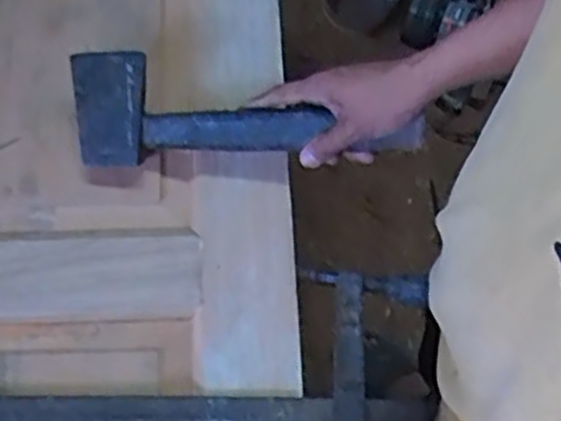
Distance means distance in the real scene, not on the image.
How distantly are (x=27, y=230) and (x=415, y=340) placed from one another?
1056 millimetres

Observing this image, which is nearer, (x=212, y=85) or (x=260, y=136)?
(x=260, y=136)

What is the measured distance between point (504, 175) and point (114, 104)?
0.443 meters

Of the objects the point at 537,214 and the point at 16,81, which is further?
the point at 16,81

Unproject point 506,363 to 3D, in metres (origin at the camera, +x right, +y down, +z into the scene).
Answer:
(0.118, 0.080, 0.400)

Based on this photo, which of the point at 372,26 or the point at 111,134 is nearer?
the point at 111,134

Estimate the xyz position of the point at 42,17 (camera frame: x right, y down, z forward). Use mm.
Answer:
(-265, -215, 832)

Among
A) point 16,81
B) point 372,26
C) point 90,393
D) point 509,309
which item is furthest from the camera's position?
point 372,26

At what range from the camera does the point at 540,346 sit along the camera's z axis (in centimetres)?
33.4

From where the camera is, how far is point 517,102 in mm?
399

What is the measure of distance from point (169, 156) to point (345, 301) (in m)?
0.227

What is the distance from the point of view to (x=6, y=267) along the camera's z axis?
72.3cm

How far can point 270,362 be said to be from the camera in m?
0.688

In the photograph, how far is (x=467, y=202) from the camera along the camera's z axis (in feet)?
1.412

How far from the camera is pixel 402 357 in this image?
1.554 metres

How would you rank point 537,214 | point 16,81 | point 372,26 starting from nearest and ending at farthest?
point 537,214
point 16,81
point 372,26

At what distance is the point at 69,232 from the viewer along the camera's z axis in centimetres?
74.4

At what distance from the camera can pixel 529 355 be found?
35.4 cm

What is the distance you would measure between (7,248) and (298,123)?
30.8cm

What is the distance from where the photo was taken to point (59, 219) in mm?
748

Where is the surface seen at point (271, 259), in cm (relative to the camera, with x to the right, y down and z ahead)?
(-0.8, 4.6, 72.4)

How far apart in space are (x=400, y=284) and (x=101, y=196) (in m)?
0.310

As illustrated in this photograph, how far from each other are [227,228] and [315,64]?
104.8cm
